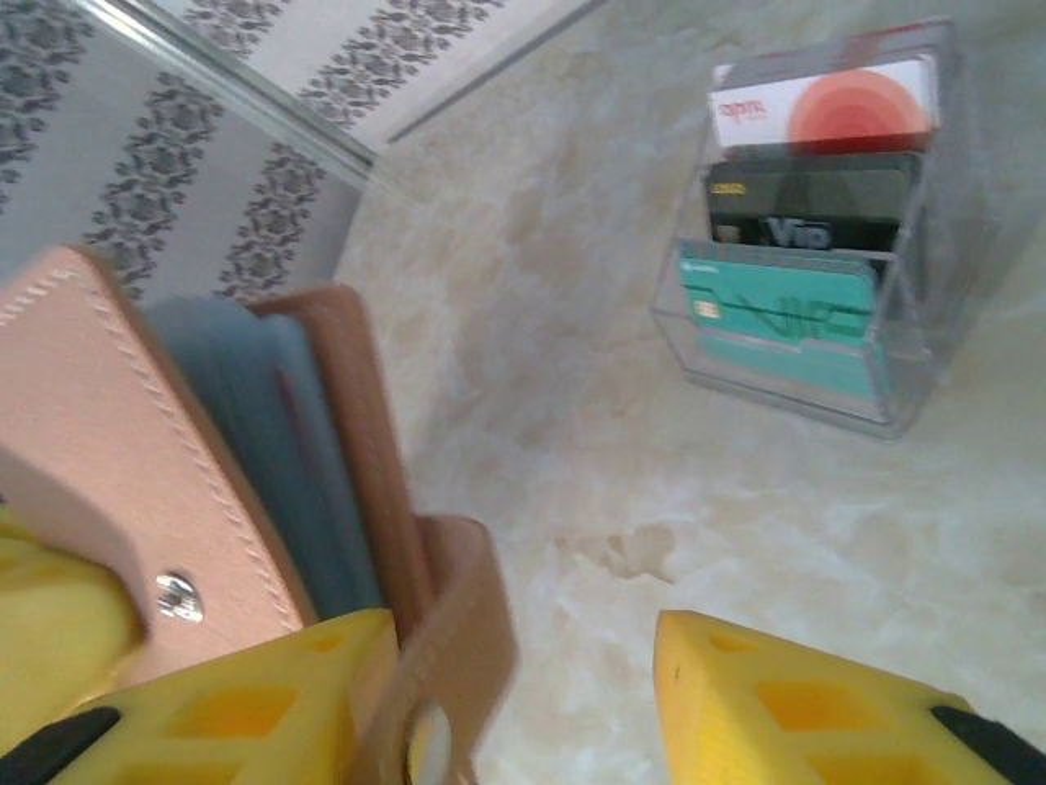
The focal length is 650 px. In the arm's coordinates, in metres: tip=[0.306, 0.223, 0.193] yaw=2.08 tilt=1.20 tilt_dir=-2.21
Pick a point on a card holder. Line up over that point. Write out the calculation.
Card holder: pixel (118, 470)
Going straight down, the gripper lands at: (947, 723)
Gap right in the picture: about -0.036 m
Gap up in the picture: about 0.024 m
Picture right, in the arm's axes = (cos(yaw), sin(yaw)) = (cos(2.08), sin(2.08)) = (-0.487, 0.873)
Picture up, in the arm's axes = (-sin(yaw), cos(yaw)) = (-0.873, -0.487)
Move = gap right * picture right + gap up * picture up = -0.036 * (-0.487, 0.873) + 0.024 * (-0.873, -0.487) = (-0.003, -0.043) m
Target = tip + move = (0.306, 0.223) + (-0.003, -0.043) = (0.303, 0.180) m
Distance to move = sqrt((-0.003)^2 + (-0.043)^2) = 0.043 m
Lined up before the move (within 0.02 m)? 0.043 >= 0.02, so no
